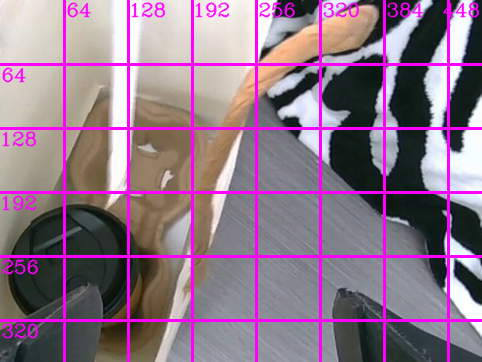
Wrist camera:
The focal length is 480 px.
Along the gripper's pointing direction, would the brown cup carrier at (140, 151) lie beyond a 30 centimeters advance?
Nope
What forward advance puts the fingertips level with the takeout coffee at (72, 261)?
11.2 centimeters
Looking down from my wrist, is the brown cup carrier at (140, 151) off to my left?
Yep
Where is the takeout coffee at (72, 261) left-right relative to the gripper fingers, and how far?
Left by 10.0 centimeters
